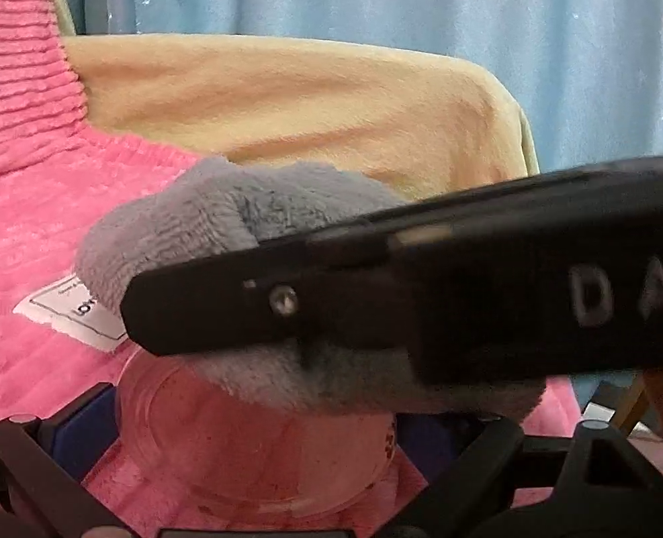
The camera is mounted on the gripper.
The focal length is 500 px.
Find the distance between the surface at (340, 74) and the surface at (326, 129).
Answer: 5.9 centimetres
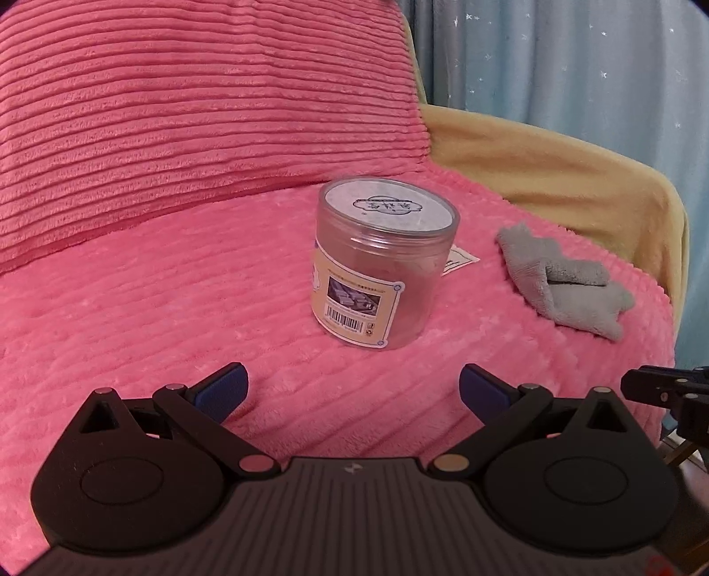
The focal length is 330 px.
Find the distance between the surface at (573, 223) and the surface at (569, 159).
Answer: 10.2 centimetres
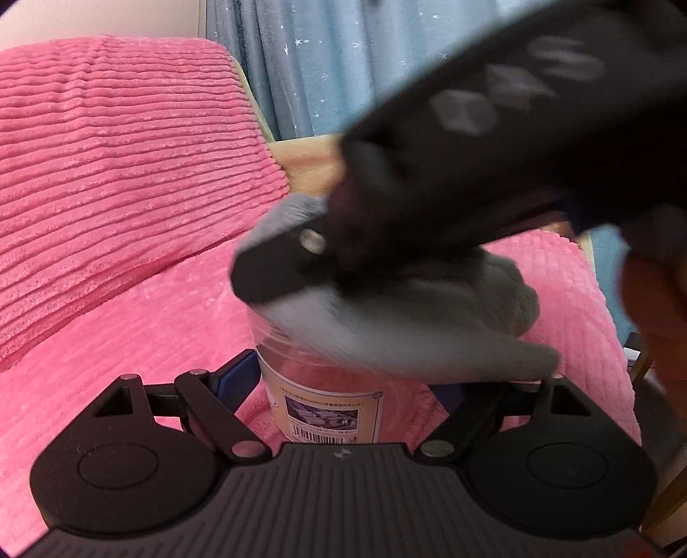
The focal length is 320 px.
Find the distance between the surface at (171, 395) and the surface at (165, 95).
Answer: 47.4 centimetres
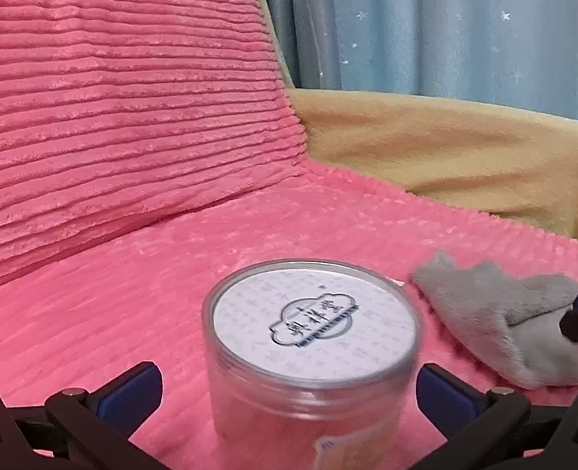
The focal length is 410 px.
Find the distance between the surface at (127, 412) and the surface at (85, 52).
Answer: 38.5 centimetres
